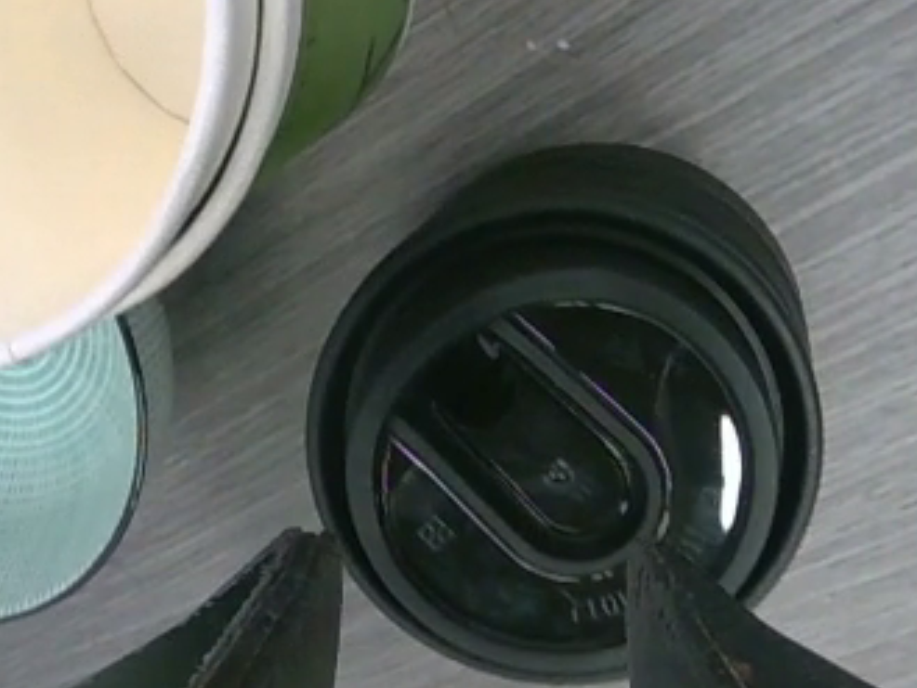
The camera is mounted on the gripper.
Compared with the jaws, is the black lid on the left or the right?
To bring the tool in line with the black lid, nudge it right.
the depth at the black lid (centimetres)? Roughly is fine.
From the viewpoint of this photo, the black lid is 17 centimeters away.
